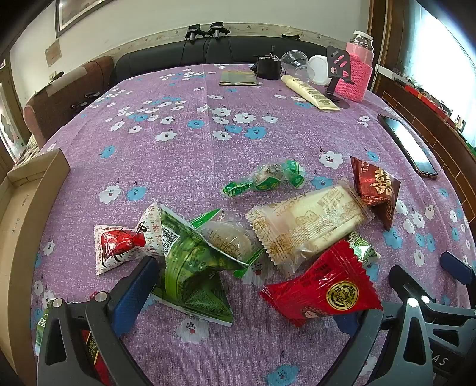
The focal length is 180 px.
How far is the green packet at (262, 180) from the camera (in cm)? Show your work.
Actual size: about 2.0 cm
Endpoints: (261, 165), (264, 190)
Size in pixels = sqrt((264 - 261)^2 + (190 - 165)^2) = 25 px
Depth = focal length * actual size / size in pixels = 180 * 2.0 / 25 = 14.4 cm
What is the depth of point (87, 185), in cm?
15.6
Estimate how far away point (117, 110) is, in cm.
27.6
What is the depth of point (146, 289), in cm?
8.3
